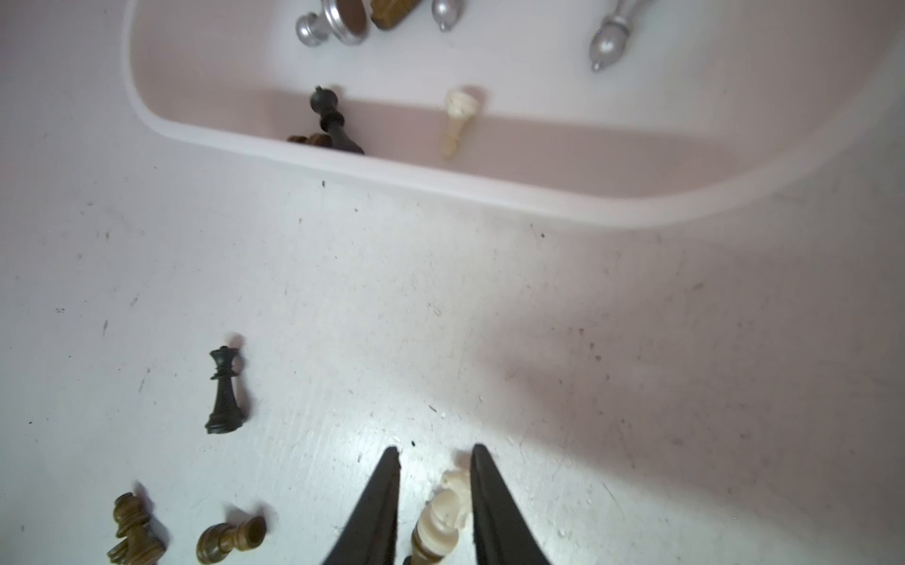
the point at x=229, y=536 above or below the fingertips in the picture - below
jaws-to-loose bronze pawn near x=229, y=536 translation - left: 105 mm, down: 91 mm and forward: 26 mm
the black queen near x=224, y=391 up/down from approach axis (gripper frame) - down: 42 mm
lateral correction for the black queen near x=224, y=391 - left
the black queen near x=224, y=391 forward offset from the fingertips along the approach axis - 69 mm
